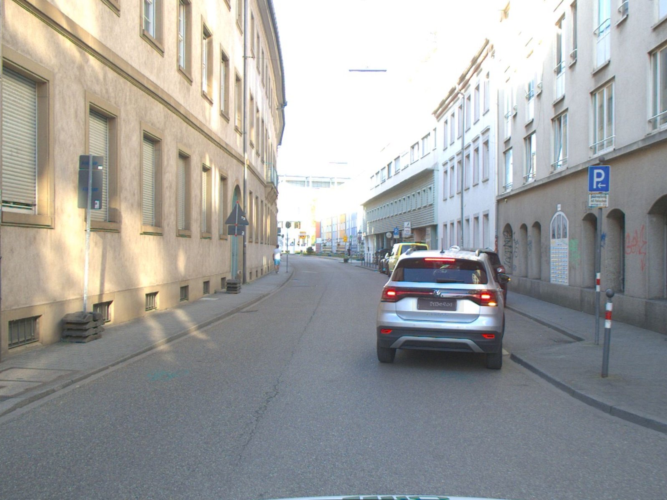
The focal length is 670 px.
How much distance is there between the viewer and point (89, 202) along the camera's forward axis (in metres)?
11.6

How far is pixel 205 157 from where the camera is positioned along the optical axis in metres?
21.5

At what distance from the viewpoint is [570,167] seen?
1752 centimetres

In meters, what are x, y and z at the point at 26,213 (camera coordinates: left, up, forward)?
(4.51, 0.51, 10.06)

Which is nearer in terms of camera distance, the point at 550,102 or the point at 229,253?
the point at 550,102

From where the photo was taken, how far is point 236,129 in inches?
1062

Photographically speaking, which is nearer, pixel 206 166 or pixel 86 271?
pixel 86 271

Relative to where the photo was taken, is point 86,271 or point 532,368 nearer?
point 532,368

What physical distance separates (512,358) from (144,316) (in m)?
8.11

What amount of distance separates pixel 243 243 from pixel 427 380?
2184cm

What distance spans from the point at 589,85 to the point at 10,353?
13946 mm

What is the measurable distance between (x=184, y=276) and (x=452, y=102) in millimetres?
24133

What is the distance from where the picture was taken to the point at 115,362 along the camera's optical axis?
9.43 meters

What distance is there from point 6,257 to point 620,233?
41.1 feet

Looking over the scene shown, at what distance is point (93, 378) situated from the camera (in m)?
8.16

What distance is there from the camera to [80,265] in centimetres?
1207

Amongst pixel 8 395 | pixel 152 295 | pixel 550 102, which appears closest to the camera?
pixel 8 395

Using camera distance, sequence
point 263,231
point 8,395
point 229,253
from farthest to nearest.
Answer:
point 263,231 > point 229,253 > point 8,395

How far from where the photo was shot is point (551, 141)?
1982 cm

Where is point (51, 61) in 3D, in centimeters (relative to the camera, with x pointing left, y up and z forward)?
(438, 280, 1065)

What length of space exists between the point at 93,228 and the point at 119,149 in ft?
6.43

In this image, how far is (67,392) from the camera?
7.42 meters

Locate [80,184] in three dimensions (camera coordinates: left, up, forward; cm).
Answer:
(433, 107, 1170)
